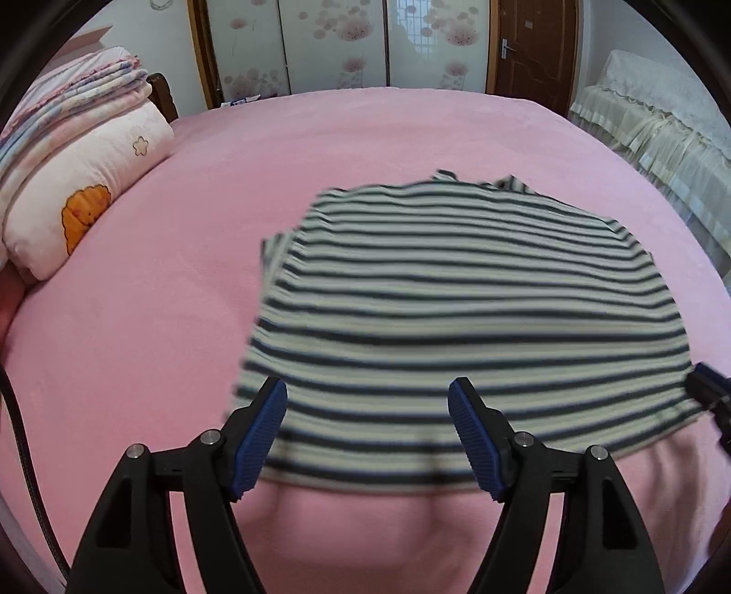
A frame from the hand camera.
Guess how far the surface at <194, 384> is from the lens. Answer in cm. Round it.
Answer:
17
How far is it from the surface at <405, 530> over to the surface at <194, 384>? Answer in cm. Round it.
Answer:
17
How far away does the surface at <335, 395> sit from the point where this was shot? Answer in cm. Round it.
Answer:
16
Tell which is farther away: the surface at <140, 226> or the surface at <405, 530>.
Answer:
surface at <140, 226>
